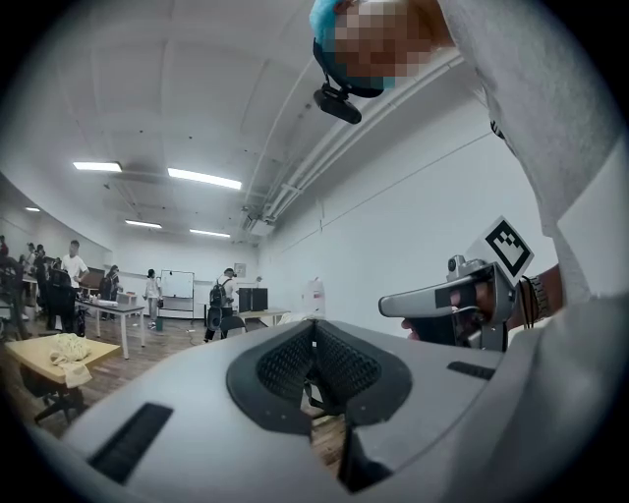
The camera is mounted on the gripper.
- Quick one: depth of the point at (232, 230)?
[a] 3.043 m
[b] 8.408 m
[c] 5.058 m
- c
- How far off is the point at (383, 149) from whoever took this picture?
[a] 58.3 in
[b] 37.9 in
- a
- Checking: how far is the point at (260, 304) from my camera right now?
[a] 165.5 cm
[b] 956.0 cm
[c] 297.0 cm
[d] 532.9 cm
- c
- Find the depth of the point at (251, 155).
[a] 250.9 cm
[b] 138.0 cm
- a
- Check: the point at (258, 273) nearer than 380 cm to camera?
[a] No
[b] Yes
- a
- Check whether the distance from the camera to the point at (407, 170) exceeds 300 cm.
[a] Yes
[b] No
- b
